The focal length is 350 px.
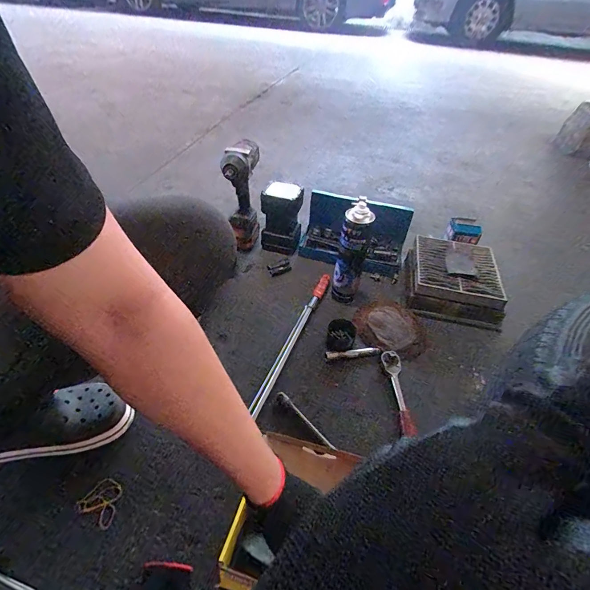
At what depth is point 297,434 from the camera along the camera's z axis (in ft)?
2.075

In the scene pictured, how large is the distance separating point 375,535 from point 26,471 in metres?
0.543

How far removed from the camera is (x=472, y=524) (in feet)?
1.651

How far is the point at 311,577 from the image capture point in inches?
19.89

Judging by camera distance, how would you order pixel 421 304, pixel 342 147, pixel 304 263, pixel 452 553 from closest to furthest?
1. pixel 452 553
2. pixel 421 304
3. pixel 304 263
4. pixel 342 147

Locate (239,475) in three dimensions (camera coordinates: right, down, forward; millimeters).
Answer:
(-54, 173, 336)

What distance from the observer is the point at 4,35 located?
0.613 feet

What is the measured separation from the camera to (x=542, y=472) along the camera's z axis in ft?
1.728

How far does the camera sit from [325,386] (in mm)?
713

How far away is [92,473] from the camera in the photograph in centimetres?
55.8

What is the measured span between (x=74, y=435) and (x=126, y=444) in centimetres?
8.3

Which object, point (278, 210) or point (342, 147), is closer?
point (278, 210)

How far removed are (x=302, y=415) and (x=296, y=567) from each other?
0.730 feet

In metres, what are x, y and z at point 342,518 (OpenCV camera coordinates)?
(0.076, 0.357, 0.557)

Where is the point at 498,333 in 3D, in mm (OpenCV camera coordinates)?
(425, 81, 731)

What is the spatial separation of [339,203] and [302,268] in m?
0.218

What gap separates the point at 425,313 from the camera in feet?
2.690

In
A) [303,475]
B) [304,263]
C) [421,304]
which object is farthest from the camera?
[304,263]

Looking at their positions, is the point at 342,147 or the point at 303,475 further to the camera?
the point at 342,147

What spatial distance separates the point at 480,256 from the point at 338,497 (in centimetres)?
67.4

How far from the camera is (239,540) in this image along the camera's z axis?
0.539 m

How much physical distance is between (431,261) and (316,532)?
679 mm

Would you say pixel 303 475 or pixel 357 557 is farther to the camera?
pixel 303 475
